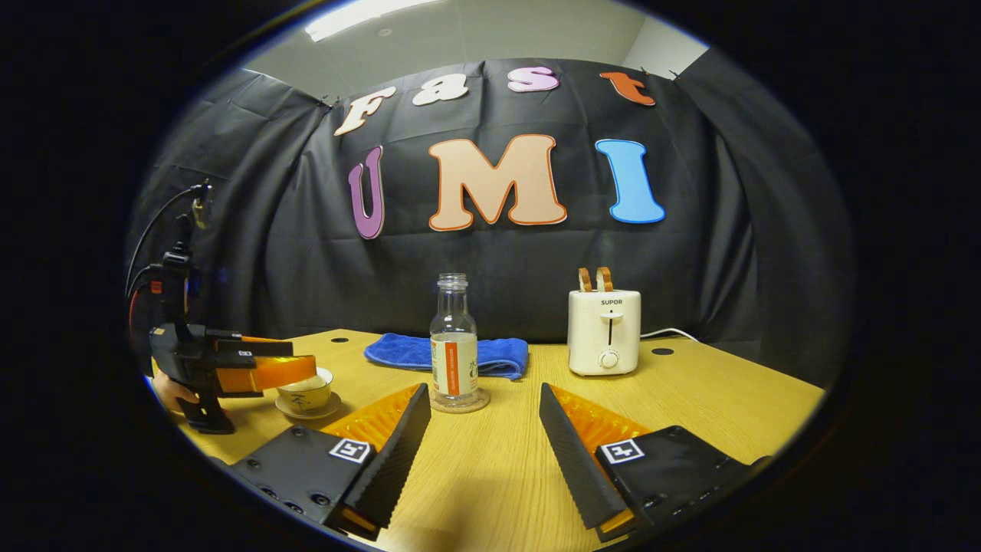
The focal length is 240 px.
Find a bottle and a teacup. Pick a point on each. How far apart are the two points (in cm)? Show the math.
Bottle: at (452, 343), depth ≈ 27.7 cm
Teacup: at (305, 392), depth ≈ 18.4 cm
Gap in the image plane ≈ 17.2 cm
Depth gap = 27.7 - 18.4 = 9.3 cm
Straight-line distance = sqrt(gap in the image plane^2 + depth gap^2) = sqrt(17.2^2 + 9.3^2) = 19.6 cm
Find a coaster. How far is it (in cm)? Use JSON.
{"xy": [460, 403], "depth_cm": 28.0}
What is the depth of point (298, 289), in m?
0.80
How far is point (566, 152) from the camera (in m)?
0.55
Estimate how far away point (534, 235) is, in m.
0.59
